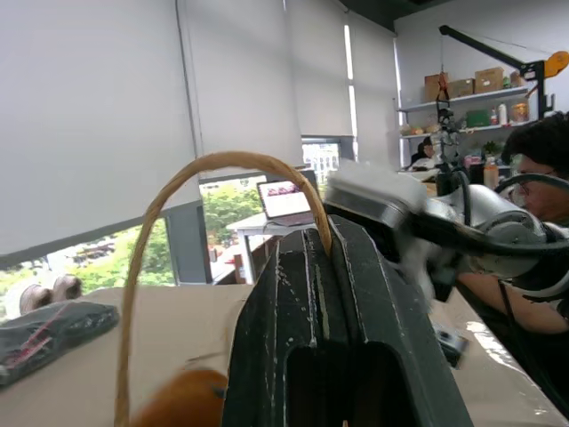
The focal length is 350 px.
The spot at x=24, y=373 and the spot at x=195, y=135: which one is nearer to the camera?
The spot at x=24, y=373.
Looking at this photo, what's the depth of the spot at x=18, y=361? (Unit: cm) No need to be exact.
44 centimeters.
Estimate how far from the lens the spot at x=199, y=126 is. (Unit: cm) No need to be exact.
147 centimeters.
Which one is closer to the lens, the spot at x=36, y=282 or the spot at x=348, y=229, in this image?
The spot at x=348, y=229.
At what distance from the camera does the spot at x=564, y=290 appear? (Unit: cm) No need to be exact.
27 centimeters.
